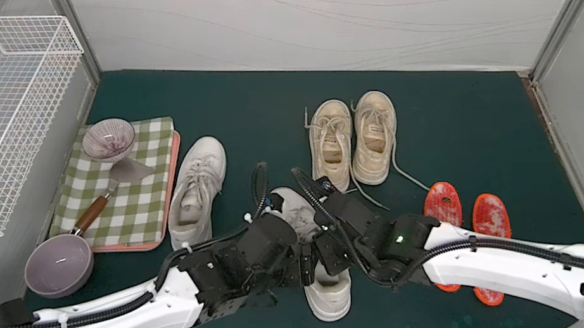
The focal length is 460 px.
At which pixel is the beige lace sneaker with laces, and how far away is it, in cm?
(375, 123), 105.2 cm
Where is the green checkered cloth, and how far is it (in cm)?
(137, 214), 96.6 cm
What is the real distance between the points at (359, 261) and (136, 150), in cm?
66.0
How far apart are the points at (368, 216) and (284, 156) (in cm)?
44.5
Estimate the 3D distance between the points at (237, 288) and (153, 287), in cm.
11.9
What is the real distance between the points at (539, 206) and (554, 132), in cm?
27.2
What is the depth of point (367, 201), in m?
1.00
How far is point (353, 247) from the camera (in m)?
0.62
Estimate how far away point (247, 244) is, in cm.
63.3
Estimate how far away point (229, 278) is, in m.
0.61
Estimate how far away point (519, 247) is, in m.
0.51
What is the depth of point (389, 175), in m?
1.03
